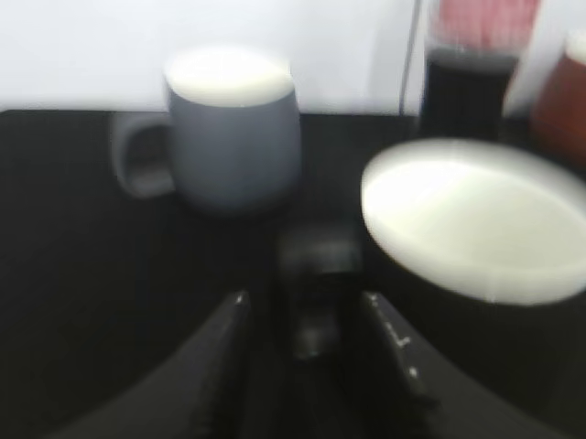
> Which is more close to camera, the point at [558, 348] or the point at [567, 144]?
That's the point at [558, 348].
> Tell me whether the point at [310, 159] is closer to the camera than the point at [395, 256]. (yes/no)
no
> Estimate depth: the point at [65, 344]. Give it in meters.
About 0.177 meters.
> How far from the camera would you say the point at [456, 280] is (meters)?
Maybe 0.208 meters.
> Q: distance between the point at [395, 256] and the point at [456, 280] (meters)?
roughly 0.030 meters
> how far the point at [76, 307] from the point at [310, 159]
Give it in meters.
It's about 0.167 meters.
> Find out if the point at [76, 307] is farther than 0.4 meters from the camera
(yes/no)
no
